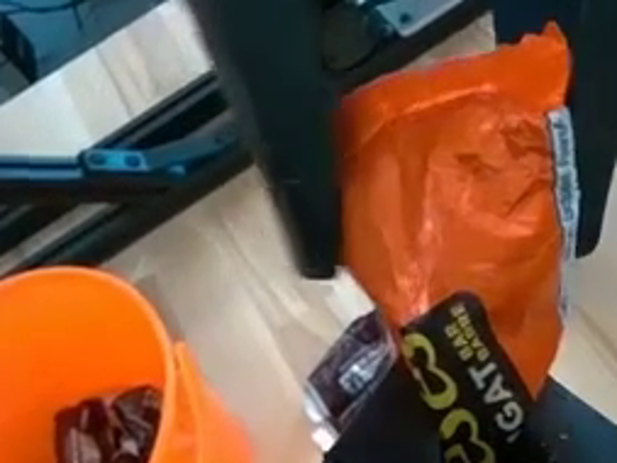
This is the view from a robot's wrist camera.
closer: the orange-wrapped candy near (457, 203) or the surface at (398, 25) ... the orange-wrapped candy near (457, 203)
